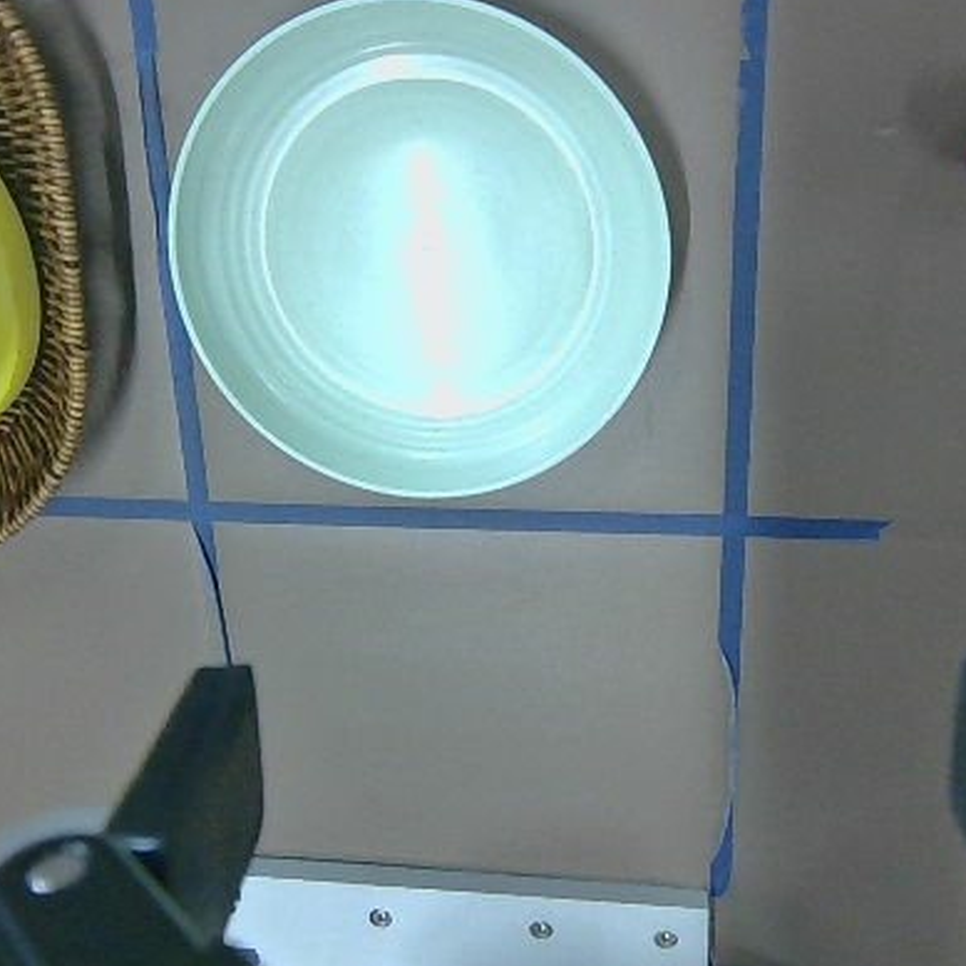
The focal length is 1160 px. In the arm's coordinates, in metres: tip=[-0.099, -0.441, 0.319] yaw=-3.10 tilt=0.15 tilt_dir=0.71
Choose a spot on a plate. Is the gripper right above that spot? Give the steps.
Plate: pixel (420, 249)
Spot straight below the gripper: (660, 274)
Gap right in the image ~ -0.096 m
Gap up in the image ~ 0.008 m
Image right, in the arm's axes = (cos(yaw), sin(yaw)) = (cos(-3.10), sin(-3.10)) = (-0.999, -0.042)
Image up, in the arm's axes = (-sin(yaw), cos(yaw)) = (0.042, -0.999)
Move = gap right * image right + gap up * image up = -0.096 * (-0.999, -0.042) + 0.008 * (0.042, -0.999) = (0.096, -0.004) m
Target = tip + move = (-0.099, -0.441) + (0.096, -0.004) = (-0.003, -0.445) m
Length of the move = sqrt(0.096**2 + (-0.004)**2) = 0.096 m
Lined up (within 0.02 m)? 0.096 >= 0.02, so no
